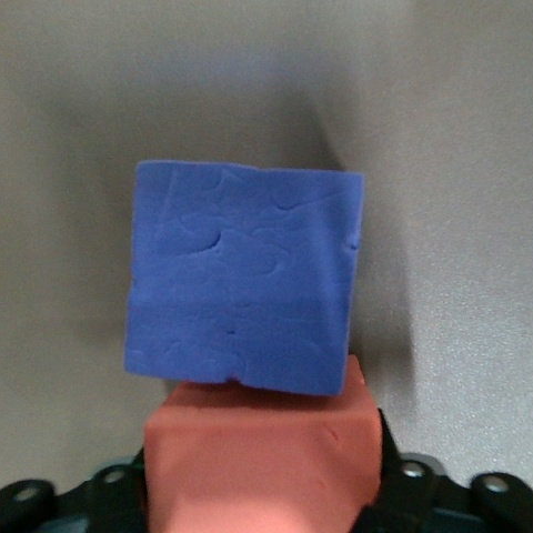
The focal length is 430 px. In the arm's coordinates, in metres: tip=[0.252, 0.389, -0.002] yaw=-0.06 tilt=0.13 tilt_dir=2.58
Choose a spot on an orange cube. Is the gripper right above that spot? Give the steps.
Orange cube: pixel (262, 455)
Spot straight below the gripper: (275, 424)
Error right in the image: about 0.006 m (measured in the arm's xy plane; from this camera angle, the point appears left of the landing spot)
Error up in the image: about 0.014 m (measured in the arm's xy plane; from this camera angle, the point appears below the landing spot)
Image right, in the arm's axes = (cos(yaw), sin(yaw)) = (cos(-0.06), sin(-0.06)) = (0.998, -0.060)
Image up, in the arm's axes = (-sin(yaw), cos(yaw)) = (0.060, 0.998)
Move = error right * image right + error up * image up = 0.006 * (0.998, -0.060) + 0.014 * (0.060, 0.998) = (0.007, 0.014) m
Goal = tip + move = (0.252, 0.389) + (0.007, 0.014) = (0.259, 0.403) m
Distance to move = sqrt(0.007^2 + 0.014^2) = 0.016 m
Lined up (within 0.02 m)? 0.016 < 0.02, so yes
